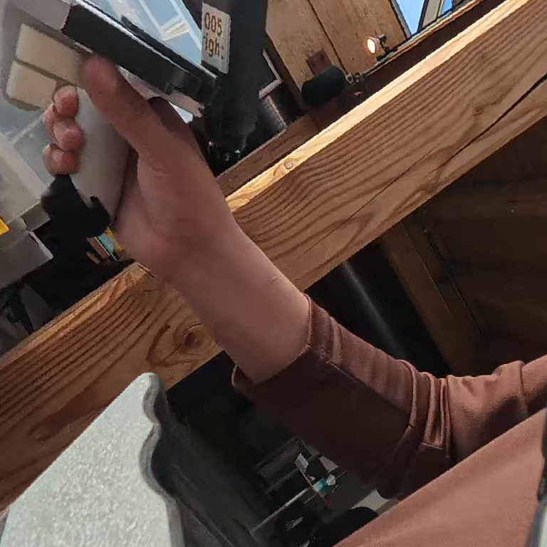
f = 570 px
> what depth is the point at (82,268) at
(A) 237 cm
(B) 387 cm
B
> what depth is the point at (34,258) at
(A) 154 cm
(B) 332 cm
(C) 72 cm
A
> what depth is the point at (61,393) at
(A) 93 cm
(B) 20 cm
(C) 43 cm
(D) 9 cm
A
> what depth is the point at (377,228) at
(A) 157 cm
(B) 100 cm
B
